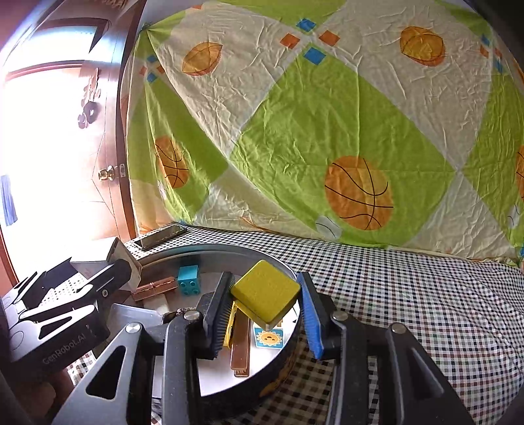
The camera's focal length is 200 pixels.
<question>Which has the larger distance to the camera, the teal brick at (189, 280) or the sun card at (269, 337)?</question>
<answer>the teal brick</answer>
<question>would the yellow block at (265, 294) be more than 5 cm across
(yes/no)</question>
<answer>no</answer>
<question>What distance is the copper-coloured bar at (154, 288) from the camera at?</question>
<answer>approx. 24.9 cm</answer>
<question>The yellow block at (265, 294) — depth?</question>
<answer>approx. 10.4 cm</answer>
